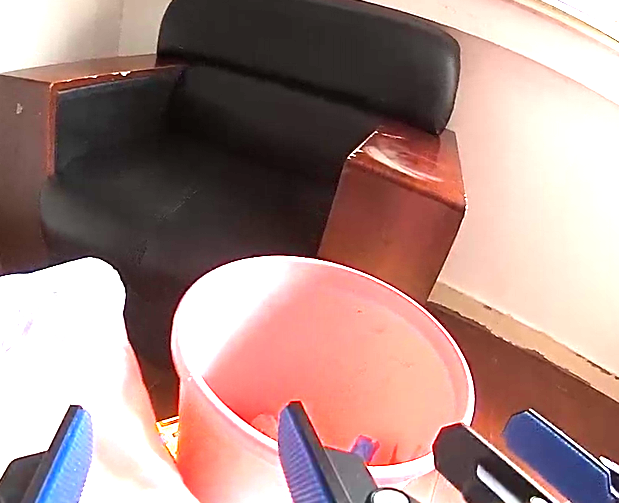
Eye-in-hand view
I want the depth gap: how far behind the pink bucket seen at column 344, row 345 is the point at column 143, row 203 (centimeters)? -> Approximately 36.8 cm.
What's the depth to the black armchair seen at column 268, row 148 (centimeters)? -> Approximately 110.2 cm.
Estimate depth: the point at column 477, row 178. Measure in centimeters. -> Approximately 128.4 cm.
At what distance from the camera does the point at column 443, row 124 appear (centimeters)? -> Approximately 108.1 cm.
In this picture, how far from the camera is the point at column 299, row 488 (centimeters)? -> Approximately 9.7 cm.
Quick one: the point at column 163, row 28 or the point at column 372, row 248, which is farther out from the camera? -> The point at column 163, row 28.
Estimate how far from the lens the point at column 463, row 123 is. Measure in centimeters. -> Approximately 123.4 cm.
